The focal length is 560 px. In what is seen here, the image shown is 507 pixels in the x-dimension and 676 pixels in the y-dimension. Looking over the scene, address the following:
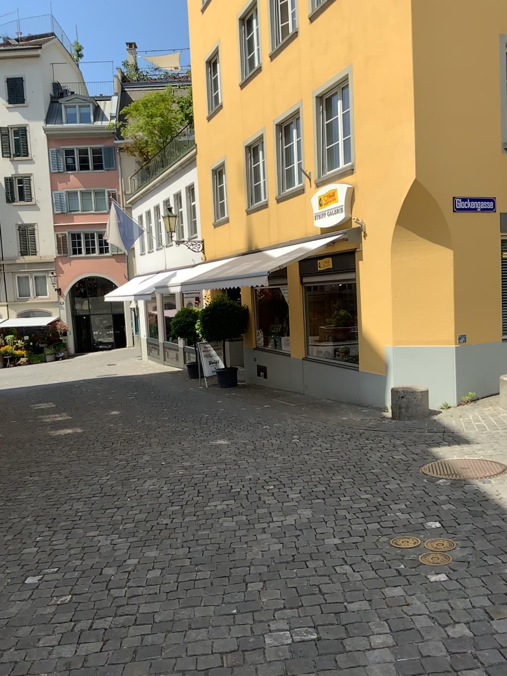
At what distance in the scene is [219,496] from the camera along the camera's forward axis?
4.72 metres

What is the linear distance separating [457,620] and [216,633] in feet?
3.63

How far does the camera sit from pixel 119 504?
476 centimetres

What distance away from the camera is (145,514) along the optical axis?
4449mm

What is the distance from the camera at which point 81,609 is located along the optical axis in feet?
9.84

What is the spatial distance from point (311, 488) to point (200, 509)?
943mm

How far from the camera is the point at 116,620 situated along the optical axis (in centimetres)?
286

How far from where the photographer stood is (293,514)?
13.6ft

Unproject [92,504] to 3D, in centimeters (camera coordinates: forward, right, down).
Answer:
(481, -139, 144)

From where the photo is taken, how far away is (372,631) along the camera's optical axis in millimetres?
2537

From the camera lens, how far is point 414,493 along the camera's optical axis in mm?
4395

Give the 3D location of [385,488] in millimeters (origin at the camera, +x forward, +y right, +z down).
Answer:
(4562, 1062, 1236)

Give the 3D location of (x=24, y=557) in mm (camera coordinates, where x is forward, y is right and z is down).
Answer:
(3775, -1548, 1483)

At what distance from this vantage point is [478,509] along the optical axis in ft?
13.1
